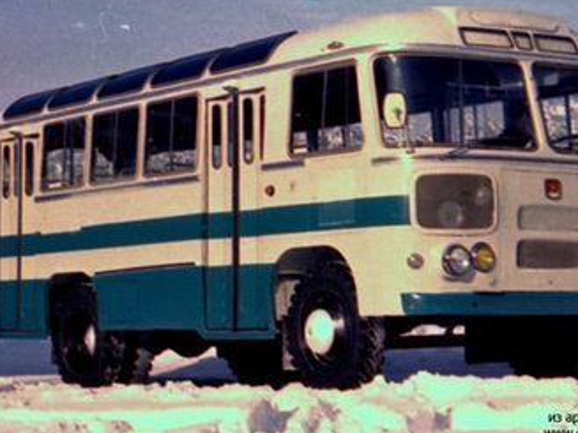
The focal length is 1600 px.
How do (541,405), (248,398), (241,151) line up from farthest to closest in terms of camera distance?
(241,151) → (248,398) → (541,405)

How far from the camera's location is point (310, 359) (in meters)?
13.4

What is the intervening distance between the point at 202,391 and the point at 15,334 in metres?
5.49

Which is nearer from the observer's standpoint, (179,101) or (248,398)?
(248,398)

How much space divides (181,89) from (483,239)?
398cm

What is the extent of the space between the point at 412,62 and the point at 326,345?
243 cm

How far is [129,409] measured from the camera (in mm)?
11510

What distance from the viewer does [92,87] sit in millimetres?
17379

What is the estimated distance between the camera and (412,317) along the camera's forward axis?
1325cm

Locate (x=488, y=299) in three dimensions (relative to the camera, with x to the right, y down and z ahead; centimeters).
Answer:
(160, 66, 1277)

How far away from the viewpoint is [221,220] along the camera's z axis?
577 inches

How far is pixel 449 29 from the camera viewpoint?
13186mm

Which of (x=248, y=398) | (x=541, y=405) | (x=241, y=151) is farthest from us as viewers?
(x=241, y=151)

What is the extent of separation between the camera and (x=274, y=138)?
1400 cm

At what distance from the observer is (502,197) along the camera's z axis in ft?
42.1

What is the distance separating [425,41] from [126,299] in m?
4.77

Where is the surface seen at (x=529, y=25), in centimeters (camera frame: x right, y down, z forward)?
(209, -166, 1386)

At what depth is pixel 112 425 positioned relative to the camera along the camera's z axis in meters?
9.27

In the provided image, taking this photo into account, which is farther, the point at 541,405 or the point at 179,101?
the point at 179,101

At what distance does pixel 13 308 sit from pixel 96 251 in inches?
80.6

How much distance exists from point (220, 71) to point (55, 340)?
4140 millimetres

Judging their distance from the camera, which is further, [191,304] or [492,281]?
[191,304]

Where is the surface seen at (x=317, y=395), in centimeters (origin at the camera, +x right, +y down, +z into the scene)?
(20, 126, 1132)
